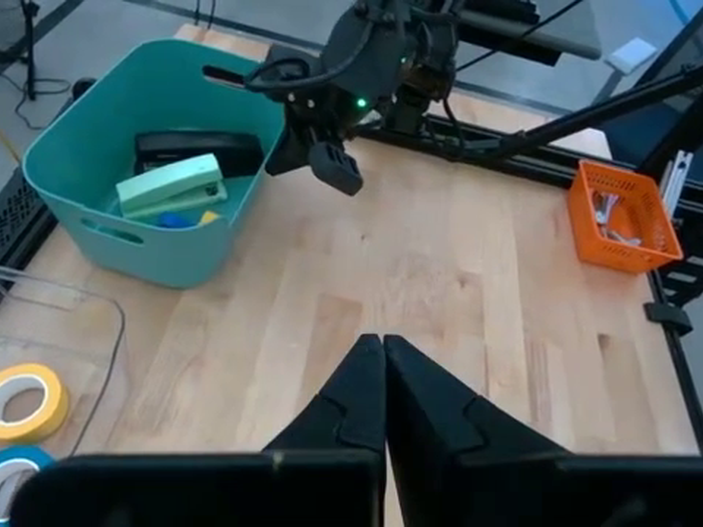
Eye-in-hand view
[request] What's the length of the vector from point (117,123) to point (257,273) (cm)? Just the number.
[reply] 23.4
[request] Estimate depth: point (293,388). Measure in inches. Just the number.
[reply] 17.8
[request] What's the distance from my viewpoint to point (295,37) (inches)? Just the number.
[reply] 92.2
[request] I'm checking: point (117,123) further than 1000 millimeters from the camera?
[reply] no
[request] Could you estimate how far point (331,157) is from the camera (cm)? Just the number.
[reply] 42.6
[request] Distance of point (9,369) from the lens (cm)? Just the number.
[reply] 37.8
